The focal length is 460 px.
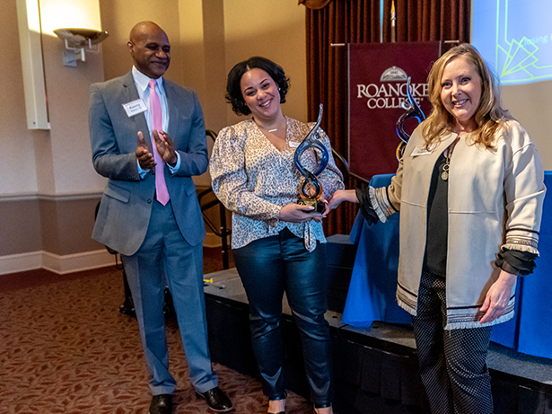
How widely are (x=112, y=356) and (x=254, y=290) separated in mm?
1379

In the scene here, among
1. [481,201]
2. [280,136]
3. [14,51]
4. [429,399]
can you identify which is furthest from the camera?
[14,51]

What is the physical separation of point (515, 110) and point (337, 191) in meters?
2.03

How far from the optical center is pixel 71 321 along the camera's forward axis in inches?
129

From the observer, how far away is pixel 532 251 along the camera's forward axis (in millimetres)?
1135

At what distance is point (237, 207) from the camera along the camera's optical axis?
5.42 ft

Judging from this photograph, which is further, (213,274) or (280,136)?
(213,274)

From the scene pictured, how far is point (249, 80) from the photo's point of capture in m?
1.65

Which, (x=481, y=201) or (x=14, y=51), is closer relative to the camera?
(x=481, y=201)

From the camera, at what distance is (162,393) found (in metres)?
2.03

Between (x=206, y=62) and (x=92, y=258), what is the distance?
7.97ft

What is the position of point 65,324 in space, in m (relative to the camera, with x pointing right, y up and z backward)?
(-1.40, -0.79, -3.21)

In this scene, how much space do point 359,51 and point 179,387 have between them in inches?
97.3

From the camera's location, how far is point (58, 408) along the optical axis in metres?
2.15

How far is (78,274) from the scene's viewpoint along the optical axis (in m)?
4.60

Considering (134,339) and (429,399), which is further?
(134,339)

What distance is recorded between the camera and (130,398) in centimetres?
219

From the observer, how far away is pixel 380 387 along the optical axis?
175 cm

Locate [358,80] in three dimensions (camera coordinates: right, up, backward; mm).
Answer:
(601, 915, -3310)

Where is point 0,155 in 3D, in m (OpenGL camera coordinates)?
(-2.60, 0.48, -4.65)

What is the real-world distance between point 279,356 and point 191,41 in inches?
177

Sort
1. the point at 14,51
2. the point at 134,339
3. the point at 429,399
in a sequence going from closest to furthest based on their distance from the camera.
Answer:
the point at 429,399, the point at 134,339, the point at 14,51

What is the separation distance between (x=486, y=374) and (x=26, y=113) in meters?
4.76
